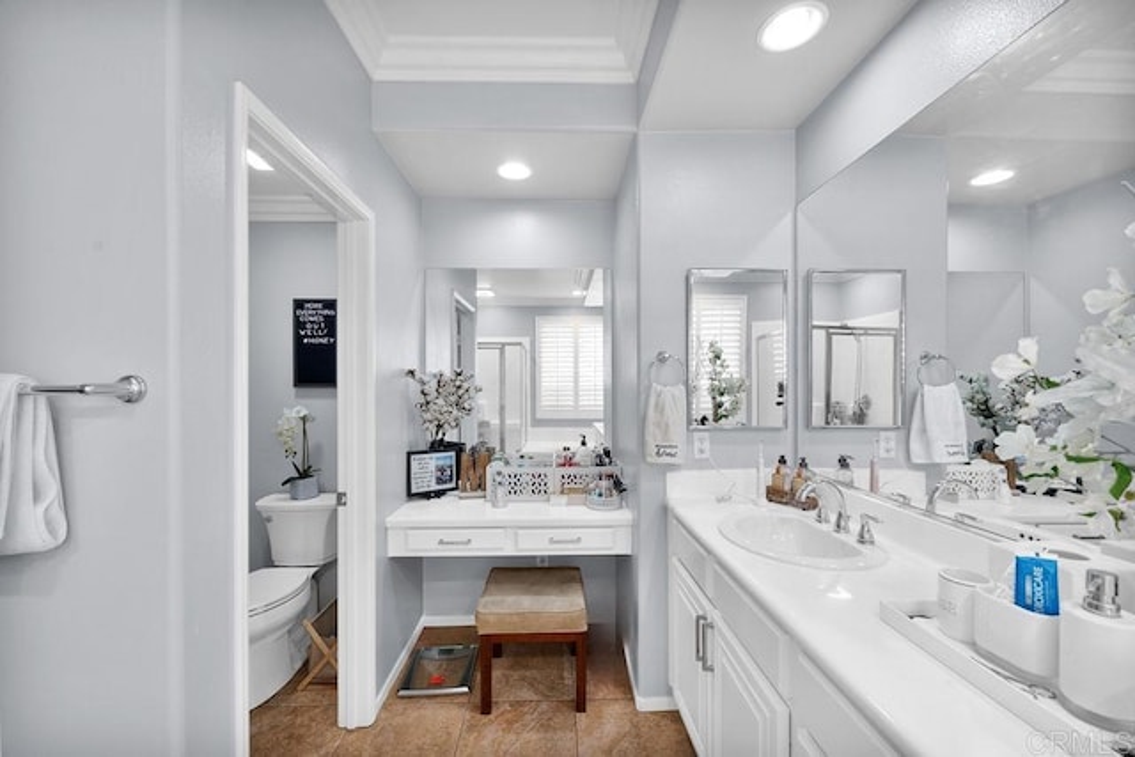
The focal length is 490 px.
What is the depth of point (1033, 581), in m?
0.763
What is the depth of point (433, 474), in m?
2.441
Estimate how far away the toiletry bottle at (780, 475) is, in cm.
189.5
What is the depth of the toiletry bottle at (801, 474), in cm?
183.9
